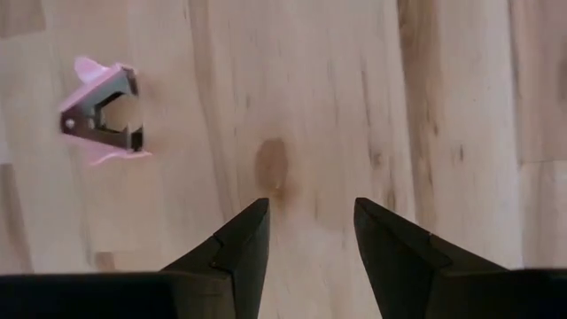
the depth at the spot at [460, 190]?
13.0 centimetres

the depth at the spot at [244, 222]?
8.3 centimetres

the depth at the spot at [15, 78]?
16.2 centimetres

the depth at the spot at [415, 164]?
13.2 centimetres

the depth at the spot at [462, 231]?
13.2 centimetres

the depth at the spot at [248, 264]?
7.2 centimetres

